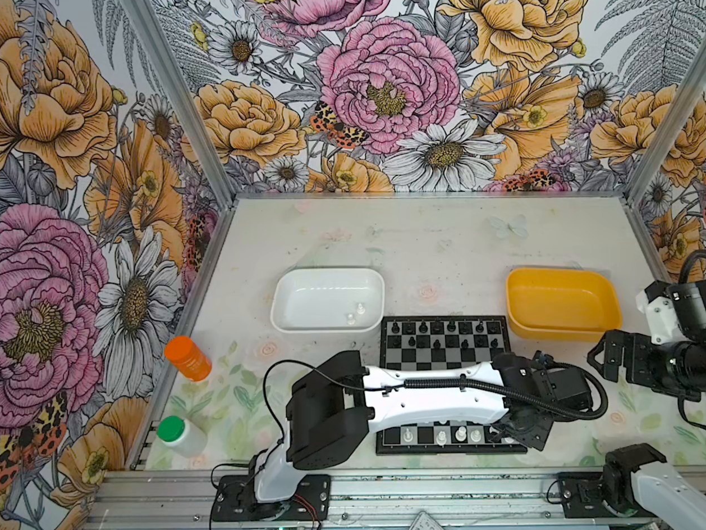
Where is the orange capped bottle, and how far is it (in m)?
(182, 352), 0.818 m
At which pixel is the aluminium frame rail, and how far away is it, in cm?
(253, 497), 61.8 cm
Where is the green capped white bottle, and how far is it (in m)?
(182, 436), 0.738 m
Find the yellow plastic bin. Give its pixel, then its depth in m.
(581, 304), 0.996 m
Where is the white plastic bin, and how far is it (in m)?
(306, 299), 1.021 m
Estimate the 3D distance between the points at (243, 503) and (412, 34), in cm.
97.1
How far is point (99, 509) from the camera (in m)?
0.746
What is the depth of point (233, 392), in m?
0.877
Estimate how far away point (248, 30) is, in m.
0.926
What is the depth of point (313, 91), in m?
1.038
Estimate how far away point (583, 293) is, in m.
1.014
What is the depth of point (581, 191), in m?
1.305
